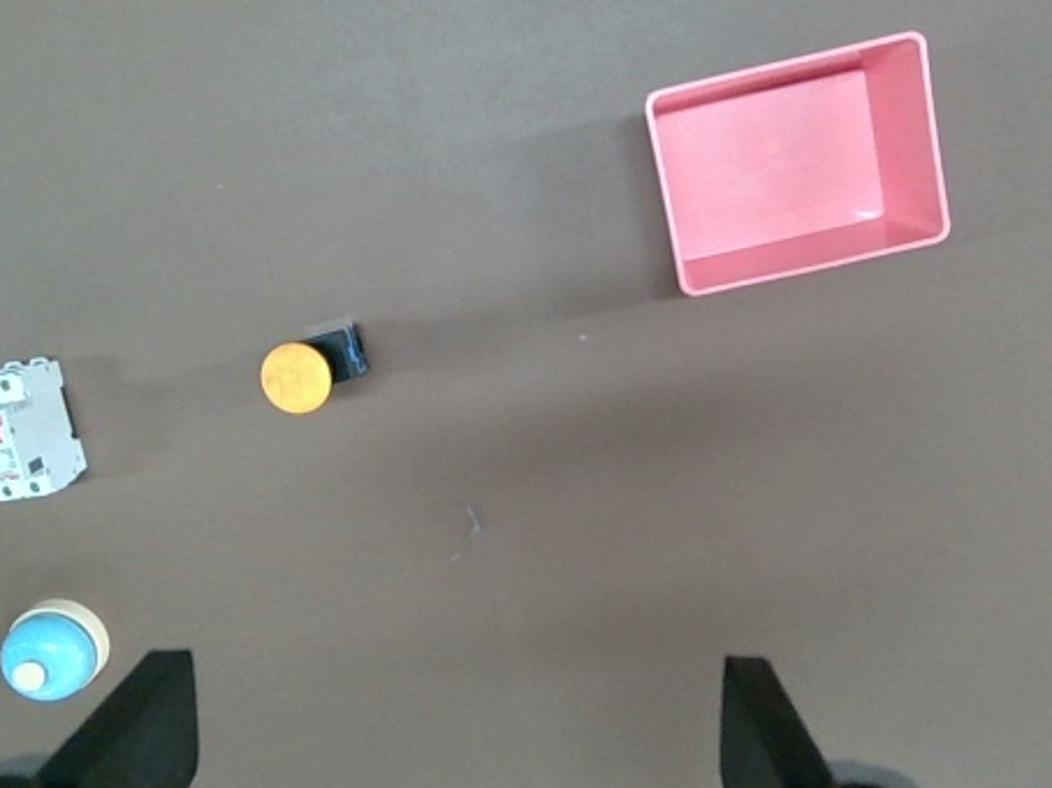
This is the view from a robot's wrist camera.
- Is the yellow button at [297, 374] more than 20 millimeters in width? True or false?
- true
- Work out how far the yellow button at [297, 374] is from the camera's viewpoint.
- about 479 millimeters
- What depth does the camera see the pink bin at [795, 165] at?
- about 526 millimeters
